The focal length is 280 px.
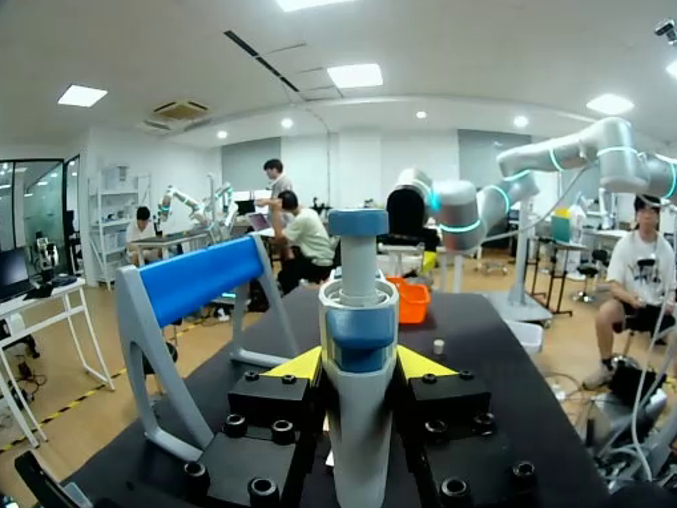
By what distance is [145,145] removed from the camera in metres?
3.99

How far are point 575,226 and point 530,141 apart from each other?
2.57 m

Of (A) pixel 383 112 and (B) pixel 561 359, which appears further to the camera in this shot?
(A) pixel 383 112

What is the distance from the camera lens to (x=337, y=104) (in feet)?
12.34

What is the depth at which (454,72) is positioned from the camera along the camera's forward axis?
2.65 metres

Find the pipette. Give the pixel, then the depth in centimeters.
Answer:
(357, 378), 8.0 centimeters

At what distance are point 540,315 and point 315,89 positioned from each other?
149.16 inches

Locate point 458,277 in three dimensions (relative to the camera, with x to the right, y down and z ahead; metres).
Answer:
(0.915, 0.185, 2.032)

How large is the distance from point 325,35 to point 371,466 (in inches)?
110.56

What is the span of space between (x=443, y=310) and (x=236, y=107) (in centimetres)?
432.0

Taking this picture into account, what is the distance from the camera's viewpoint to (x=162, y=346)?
24.1cm

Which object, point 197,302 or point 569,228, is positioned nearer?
point 197,302

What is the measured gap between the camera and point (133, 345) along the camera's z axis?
0.24 metres

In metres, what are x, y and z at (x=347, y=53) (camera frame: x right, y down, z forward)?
(0.064, -2.063, 2.388)

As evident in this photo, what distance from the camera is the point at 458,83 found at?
115.83 inches

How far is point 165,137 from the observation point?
4.38m

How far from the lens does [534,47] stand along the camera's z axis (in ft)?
5.42
